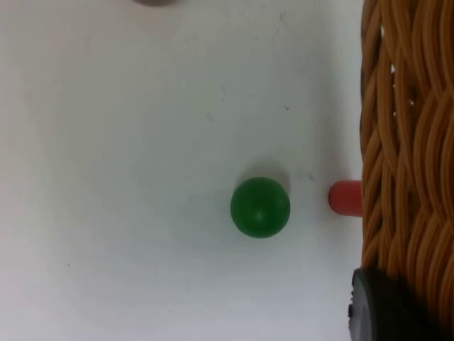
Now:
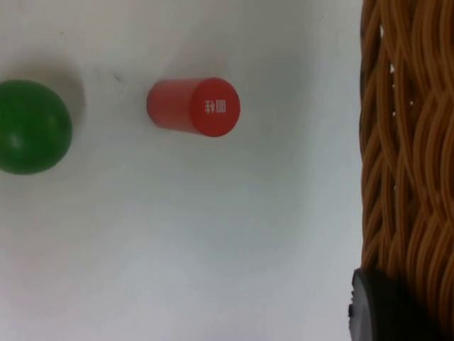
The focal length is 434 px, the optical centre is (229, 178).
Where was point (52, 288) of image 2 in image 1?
[253, 327]
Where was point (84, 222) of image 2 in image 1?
[279, 280]
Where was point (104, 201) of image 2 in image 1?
[293, 265]
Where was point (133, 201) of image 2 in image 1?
[312, 268]
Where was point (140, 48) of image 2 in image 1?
[327, 158]
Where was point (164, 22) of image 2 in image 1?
[344, 140]
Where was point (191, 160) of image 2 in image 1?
[357, 242]
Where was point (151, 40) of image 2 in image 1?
[335, 152]
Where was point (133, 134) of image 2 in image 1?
[317, 218]
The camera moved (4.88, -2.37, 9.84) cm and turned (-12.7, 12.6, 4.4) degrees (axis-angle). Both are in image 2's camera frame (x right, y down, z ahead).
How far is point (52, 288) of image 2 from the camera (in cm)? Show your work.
In image 1: (253, 327)
Lens distortion: small
With the camera's turn undone = (253, 327) rotated by (12.7, -12.6, -4.4) degrees = (165, 228)
Parallax in x = 165 − 52 = 113 px
Pixels from centre = 165 − 229 = -64 px
Depth = (focal length × move right − pixels from centre × move ahead) / parallax = (434 × 4.88 − (-64) × 9.84) / 113 = (2117.92 − (-629.76)) / 113 = 2747.68 / 113 = 24.3 cm
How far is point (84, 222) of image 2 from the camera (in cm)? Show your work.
In image 1: (279, 280)
Lens distortion: small
With the camera's turn undone = (279, 280) rotated by (12.7, -12.6, -4.4) degrees = (187, 181)
Parallax in x = 187 − 84 = 103 px
Pixels from centre = 187 − 229 = -42 px
Depth = (focal length × move right − pixels from centre × move ahead) / parallax = (434 × 4.88 − (-42) × 9.84) / 103 = (2117.92 − (-413.28)) / 103 = 2531.2 / 103 = 24.6 cm
